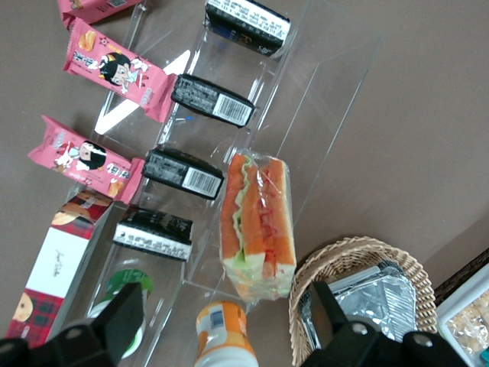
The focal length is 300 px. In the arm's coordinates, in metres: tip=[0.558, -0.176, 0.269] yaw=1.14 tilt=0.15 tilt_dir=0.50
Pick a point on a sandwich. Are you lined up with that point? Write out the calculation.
Sandwich: at (257, 222)
Where the gripper would land: (226, 260)
Offset right in the picture: about 0.022 m
Offset up in the picture: about 0.017 m
Picture right, in the arm's axes = (cos(yaw), sin(yaw)) = (cos(1.14), sin(1.14)) = (0.418, 0.909)
Picture up, in the arm's axes = (-sin(yaw), cos(yaw)) = (-0.909, 0.418)
Move = offset right * picture right + offset up * picture up = 0.022 * (0.418, 0.909) + 0.017 * (-0.909, 0.418) = (-0.006, 0.027) m
New position = tip + move = (0.558, -0.176) + (-0.006, 0.027) = (0.552, -0.149) m
Length of the move = sqrt((-0.006)^2 + 0.027^2) = 0.028 m
Lined up (within 0.02 m)? 0.028 >= 0.02, so no
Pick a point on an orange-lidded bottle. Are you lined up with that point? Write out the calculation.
Orange-lidded bottle: at (224, 330)
Where the gripper would land: (226, 260)
Offset right in the picture: about -0.003 m
Offset up in the picture: about -0.095 m
Picture right, in the arm's axes = (cos(yaw), sin(yaw)) = (cos(1.14), sin(1.14)) = (0.418, 0.909)
Picture up, in the arm's axes = (-sin(yaw), cos(yaw)) = (-0.909, 0.418)
Move = offset right * picture right + offset up * picture up = -0.003 * (0.418, 0.909) + (-0.095) * (-0.909, 0.418) = (0.085, -0.042) m
New position = tip + move = (0.558, -0.176) + (0.085, -0.042) = (0.643, -0.218) m
Length of the move = sqrt(0.085^2 + (-0.042)^2) = 0.095 m
Lined up (within 0.02 m)? 0.095 >= 0.02, so no
